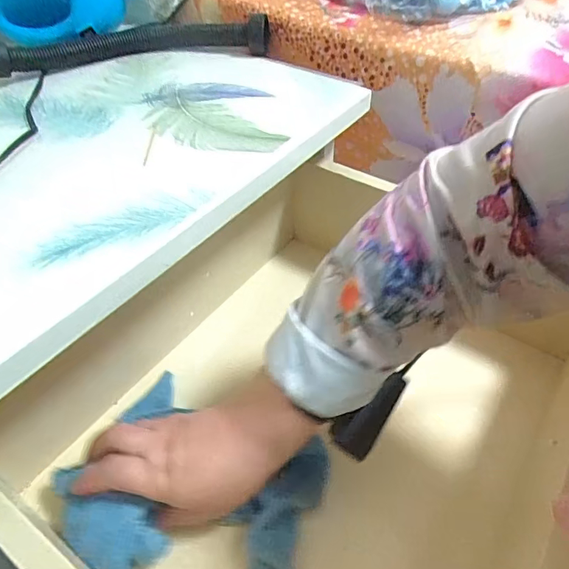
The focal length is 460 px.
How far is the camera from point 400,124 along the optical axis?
0.507 metres

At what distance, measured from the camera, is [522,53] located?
1.457 feet

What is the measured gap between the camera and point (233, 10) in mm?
567

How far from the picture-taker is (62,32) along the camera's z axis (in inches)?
19.55

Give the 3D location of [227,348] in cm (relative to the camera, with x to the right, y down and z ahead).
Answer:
(-5.7, 6.4, 46.2)

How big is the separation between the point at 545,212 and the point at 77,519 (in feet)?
1.138

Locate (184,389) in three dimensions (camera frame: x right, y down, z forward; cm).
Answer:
(-8.9, 9.3, 41.0)

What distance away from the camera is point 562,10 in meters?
0.515

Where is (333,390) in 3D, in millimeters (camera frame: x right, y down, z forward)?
(30, 66, 284)

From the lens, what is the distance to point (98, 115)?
431mm

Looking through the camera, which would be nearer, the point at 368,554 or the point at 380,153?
the point at 368,554

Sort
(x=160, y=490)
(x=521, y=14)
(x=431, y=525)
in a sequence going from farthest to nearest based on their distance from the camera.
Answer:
(x=521, y=14), (x=431, y=525), (x=160, y=490)

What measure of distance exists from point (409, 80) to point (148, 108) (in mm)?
264

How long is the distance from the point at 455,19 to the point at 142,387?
49.8 centimetres

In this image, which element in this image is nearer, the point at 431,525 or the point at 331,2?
the point at 431,525

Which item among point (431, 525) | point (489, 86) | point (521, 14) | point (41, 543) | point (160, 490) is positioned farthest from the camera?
point (521, 14)

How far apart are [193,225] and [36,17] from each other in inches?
14.61

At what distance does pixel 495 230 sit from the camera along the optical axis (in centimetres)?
23.1

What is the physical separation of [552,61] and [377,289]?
0.330 m

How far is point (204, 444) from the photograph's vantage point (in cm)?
31.9

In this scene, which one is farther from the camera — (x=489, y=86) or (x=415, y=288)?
(x=489, y=86)

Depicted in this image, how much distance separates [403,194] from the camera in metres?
0.267

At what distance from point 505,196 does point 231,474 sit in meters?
0.237
